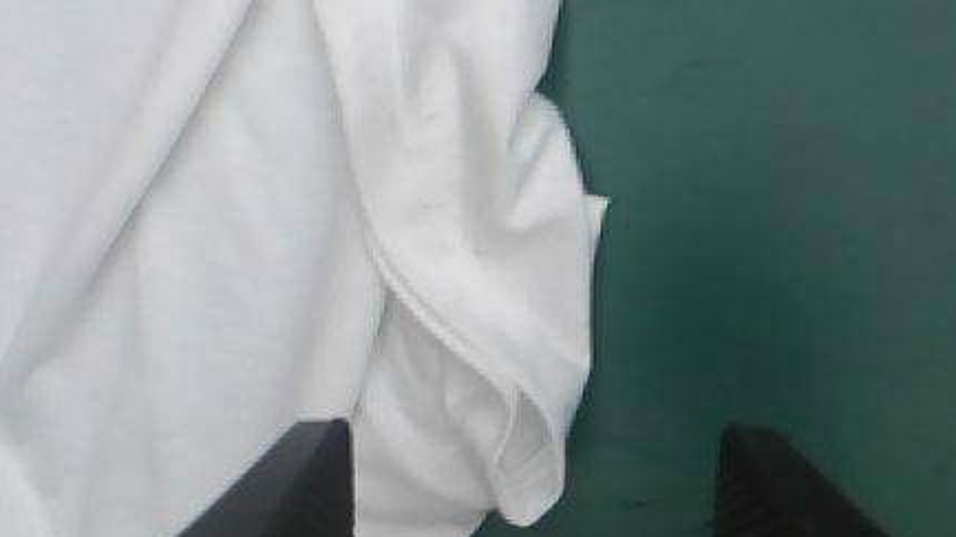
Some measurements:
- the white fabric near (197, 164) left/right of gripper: Left.
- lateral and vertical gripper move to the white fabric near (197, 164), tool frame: 3.7in left and 0.9in down.
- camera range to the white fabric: 12.2in.
